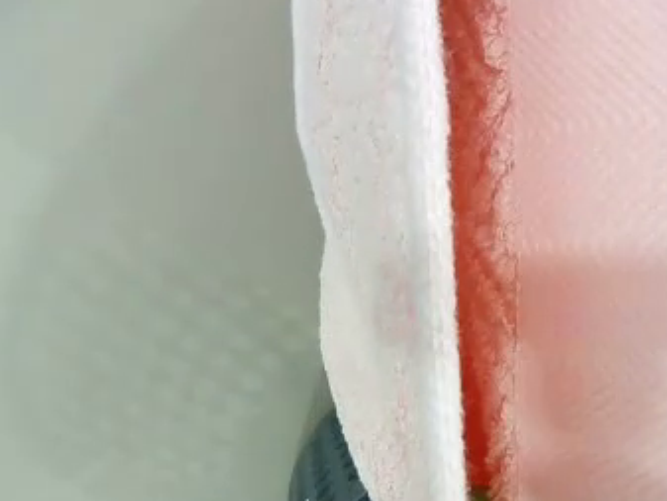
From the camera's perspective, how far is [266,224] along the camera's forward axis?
0.493 m

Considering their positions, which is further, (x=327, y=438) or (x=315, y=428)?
(x=315, y=428)

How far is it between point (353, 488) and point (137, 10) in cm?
34.5

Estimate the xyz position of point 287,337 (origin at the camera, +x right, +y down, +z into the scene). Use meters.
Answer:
(-0.033, 0.061, 0.502)

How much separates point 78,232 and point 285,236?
0.145 metres

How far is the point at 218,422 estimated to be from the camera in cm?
49.9

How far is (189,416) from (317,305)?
12.2 centimetres

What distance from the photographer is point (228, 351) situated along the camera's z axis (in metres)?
0.495

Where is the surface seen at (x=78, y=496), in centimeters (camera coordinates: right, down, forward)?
(-19.4, 17.4, 48.5)

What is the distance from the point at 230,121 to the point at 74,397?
0.220 m

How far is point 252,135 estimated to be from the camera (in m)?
0.487

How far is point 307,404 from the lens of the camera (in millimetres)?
507

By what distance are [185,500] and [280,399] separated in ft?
0.346

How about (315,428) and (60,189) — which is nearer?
(60,189)

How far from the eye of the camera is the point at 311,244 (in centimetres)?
49.9

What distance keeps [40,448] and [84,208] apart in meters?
0.174

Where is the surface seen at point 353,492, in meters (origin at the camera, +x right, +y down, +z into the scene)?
(0.008, 0.115, 0.327)

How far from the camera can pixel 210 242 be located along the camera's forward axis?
488 mm

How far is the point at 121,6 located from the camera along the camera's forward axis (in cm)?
46.5

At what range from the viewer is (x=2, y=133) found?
0.460 m
